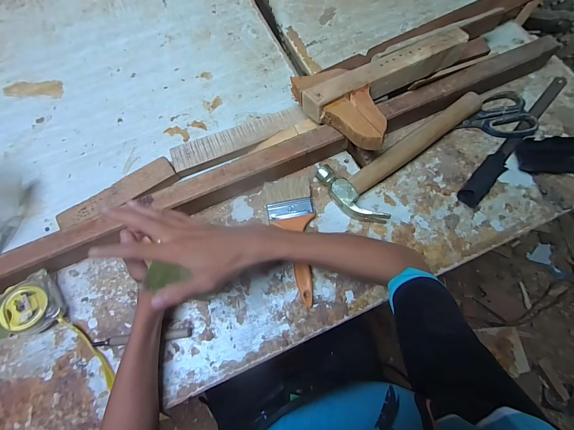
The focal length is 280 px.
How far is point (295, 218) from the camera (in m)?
0.413
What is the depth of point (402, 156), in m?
0.436
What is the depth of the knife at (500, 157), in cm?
46.6
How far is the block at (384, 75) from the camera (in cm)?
44.7
